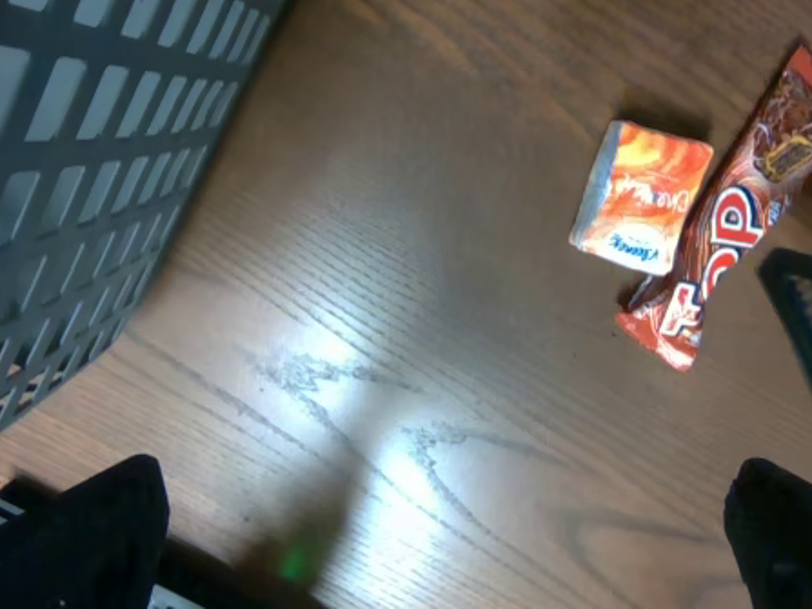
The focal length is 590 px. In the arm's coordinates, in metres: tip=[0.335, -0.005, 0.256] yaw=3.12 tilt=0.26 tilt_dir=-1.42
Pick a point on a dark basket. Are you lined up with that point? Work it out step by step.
Dark basket: pixel (57, 66)
Spot straight below the gripper: (460, 248)
Gap right in the image ≈ -0.112 m
Gap up in the image ≈ 0.078 m
Image right, in the arm's axes = (cos(yaw), sin(yaw)) = (cos(3.12), sin(3.12)) = (-1.000, 0.022)
Image up, in the arm's axes = (-sin(yaw), cos(yaw)) = (-0.022, -1.000)
Move = gap right × image right + gap up × image up = -0.112 × (-1.000, 0.022) + 0.078 × (-0.022, -1.000) = (0.110, -0.080) m
New position = tip + move = (0.335, -0.005) + (0.110, -0.080) = (0.445, -0.085) m
Distance to move = √(0.110² + (-0.080)²) = 0.136 m
Lined up (within 0.02 m)? 0.136 ≥ 0.02, so no
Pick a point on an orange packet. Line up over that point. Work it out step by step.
Orange packet: pixel (649, 166)
Spot straight below the gripper: (460, 248)
Gap right in the image ≈ 0.098 m
Gap up in the image ≈ 0.051 m
Image right, in the arm's axes = (cos(yaw), sin(yaw)) = (cos(3.12), sin(3.12)) = (-1.000, 0.022)
Image up, in the arm's axes = (-sin(yaw), cos(yaw)) = (-0.022, -1.000)
Move = gap right × image right + gap up × image up = 0.098 × (-1.000, 0.022) + 0.051 × (-0.022, -1.000) = (-0.099, -0.049) m
New position = tip + move = (0.335, -0.005) + (-0.099, -0.049) = (0.236, -0.054) m
Distance to move = √((-0.099)² + (-0.049)²) = 0.110 m
Lined up already (within 0.02 m)? 0.110 ≥ 0.02, so no
